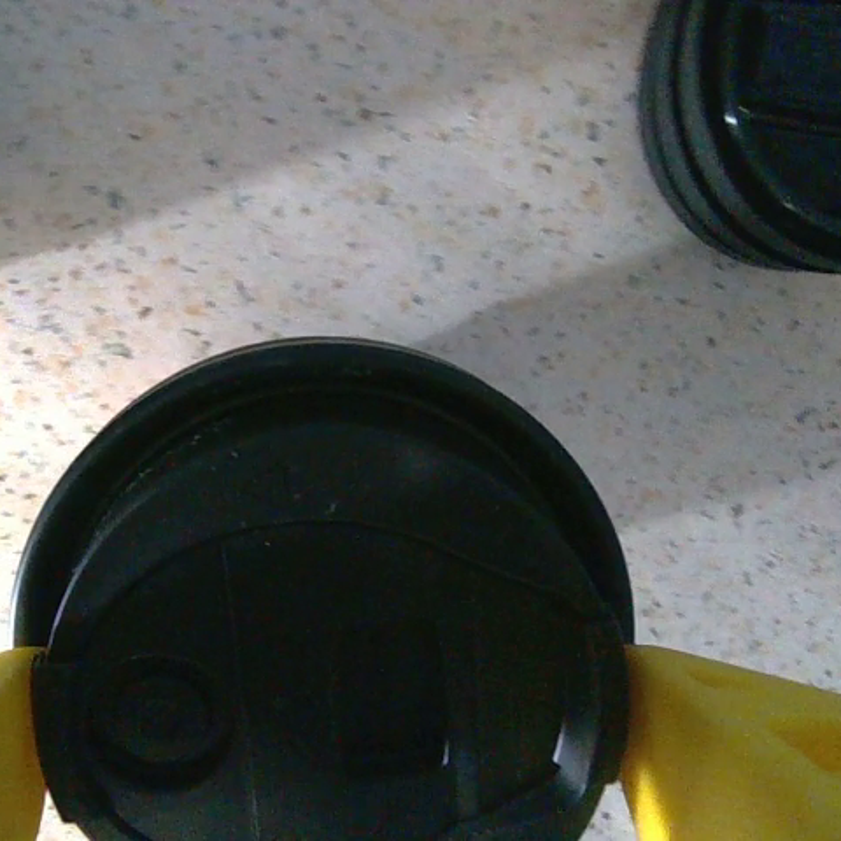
How far are the fingers' ends from the black plastic lid at (759,91) (centimetres)? 15.3 centimetres.
